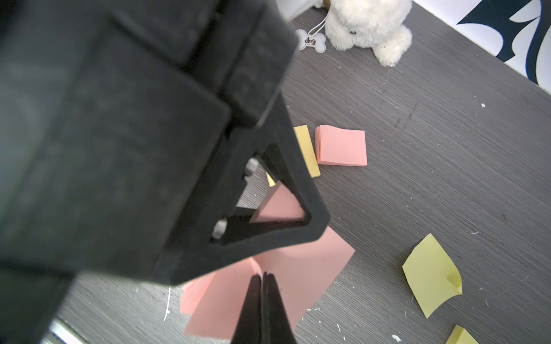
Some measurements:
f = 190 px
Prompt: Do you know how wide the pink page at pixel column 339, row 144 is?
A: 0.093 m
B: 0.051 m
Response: B

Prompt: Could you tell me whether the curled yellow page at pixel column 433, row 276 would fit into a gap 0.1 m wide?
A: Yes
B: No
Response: A

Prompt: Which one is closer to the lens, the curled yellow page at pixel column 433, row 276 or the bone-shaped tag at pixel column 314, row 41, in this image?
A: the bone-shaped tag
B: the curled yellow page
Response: B

